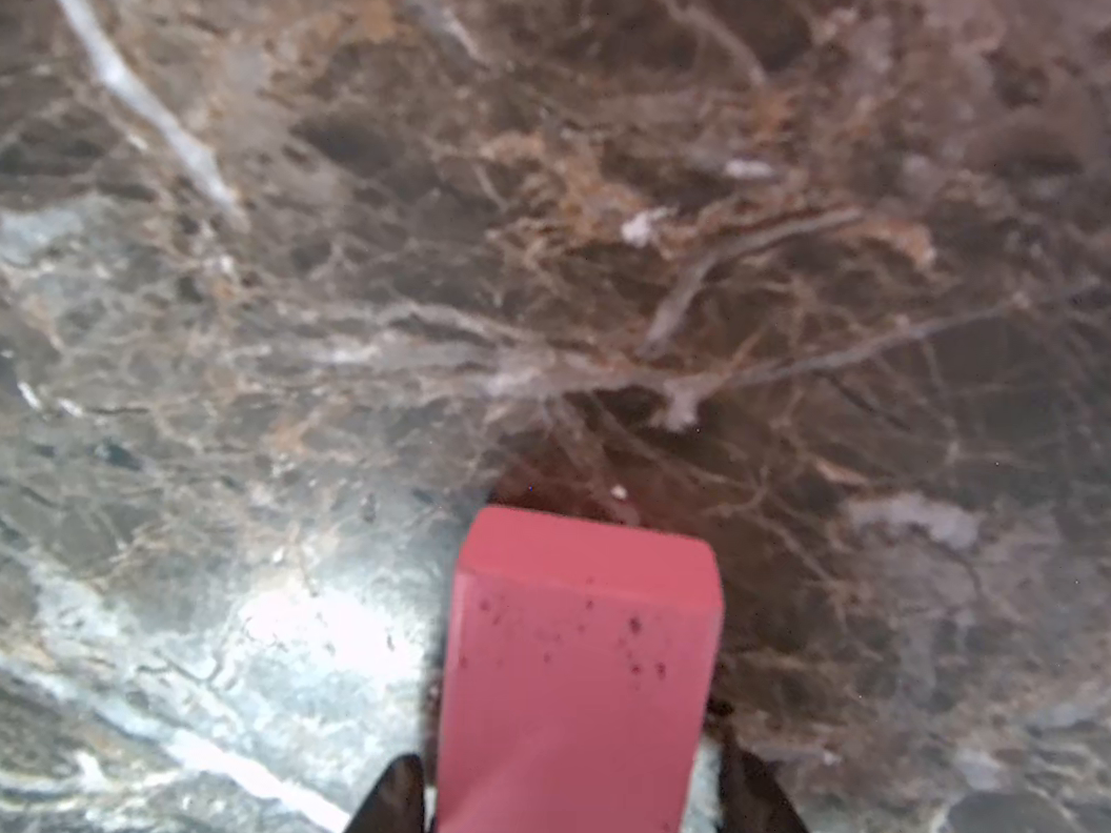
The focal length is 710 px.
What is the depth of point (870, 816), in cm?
9.5
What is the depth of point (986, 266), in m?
0.076
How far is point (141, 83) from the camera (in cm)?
7.7
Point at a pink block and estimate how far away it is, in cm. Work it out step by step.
Location: (587, 608)
Opposite edges: (437, 749), (689, 773)
Size in the image = sqrt((689 - 437)**2 + (773 - 749)**2) = 253 px
Physical size ~ 2.8 cm
Distance from the camera = focal length * physical size / size in the image = 710 * 2.8 / 253 = 7.9 cm
